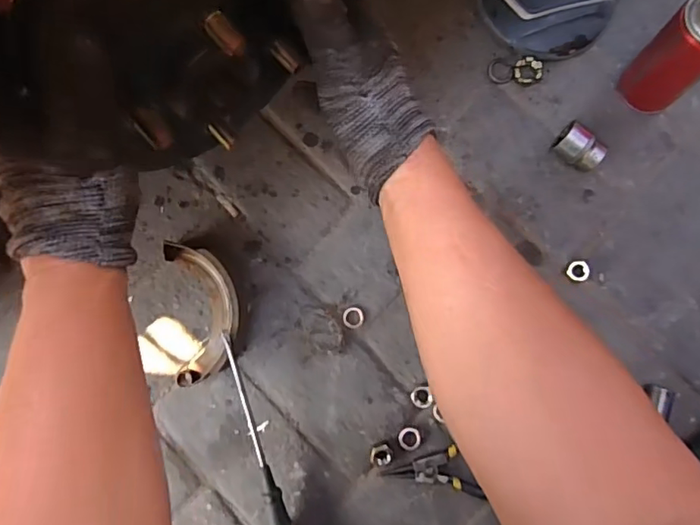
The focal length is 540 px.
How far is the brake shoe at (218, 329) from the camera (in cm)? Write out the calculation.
Edge pixels: (179, 243), (193, 384)
Real size across the view ≈ 14.3 cm
Apparent size = √((193 − 179)² + (384 − 243)²) = 142 px
Depth = focal length × real size ÷ apparent size = 540 × 14.3 ÷ 142 = 54.4 cm
